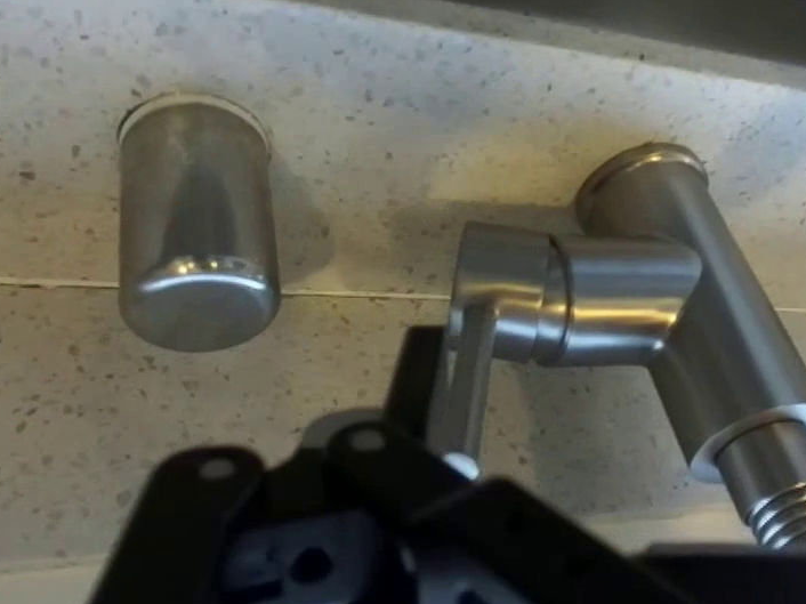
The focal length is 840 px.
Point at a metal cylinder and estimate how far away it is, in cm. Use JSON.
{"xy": [196, 217], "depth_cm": 22.8}
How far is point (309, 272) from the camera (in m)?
0.319
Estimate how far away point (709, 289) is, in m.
0.275
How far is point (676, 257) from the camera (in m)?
0.275
